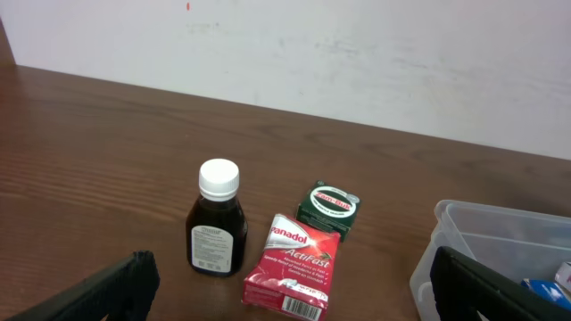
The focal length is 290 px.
(1) which one closer to camera, the spot at pixel column 241, row 245 or the spot at pixel column 128, row 199?
Solution: The spot at pixel column 241, row 245
(2) Need depth of the spot at pixel column 419, row 293 from the camera. In millimeters, please.
Solution: Roughly 272 millimetres
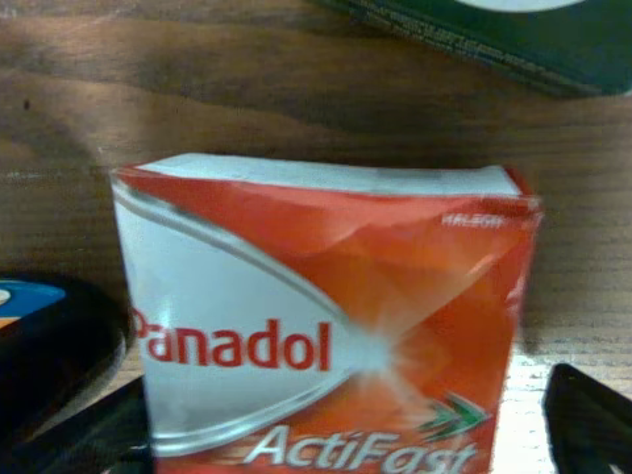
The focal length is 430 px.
(3) which one closer to camera, the spot at pixel column 470, row 111 or the spot at pixel column 373, row 199?
Solution: The spot at pixel column 373, row 199
(4) Need depth of the spot at pixel column 611, row 404 from the camera. In millimeters, please.
Solution: Roughly 68 millimetres
